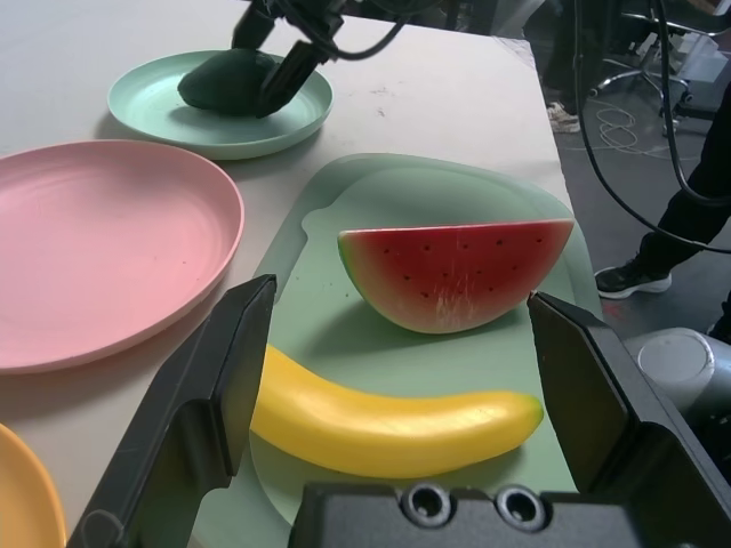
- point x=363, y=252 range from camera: 0.207 metres
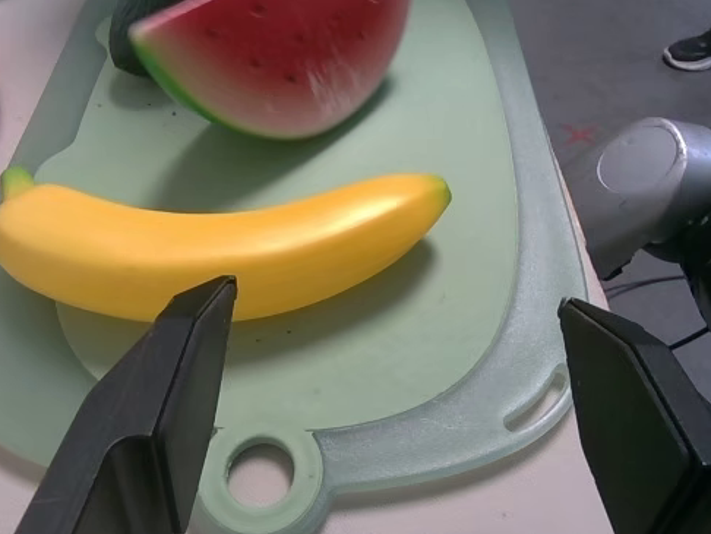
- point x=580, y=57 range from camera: 1.523 metres
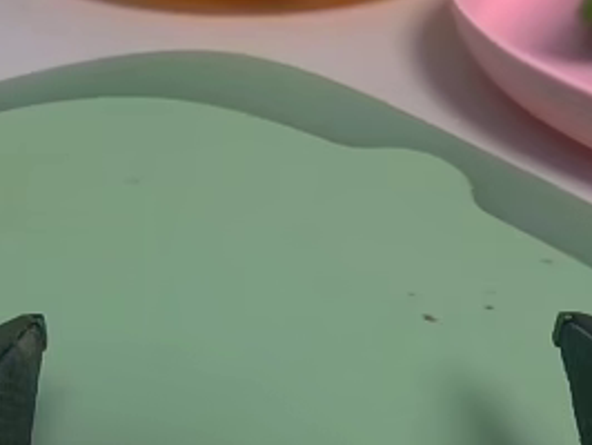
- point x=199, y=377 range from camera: 0.160 metres
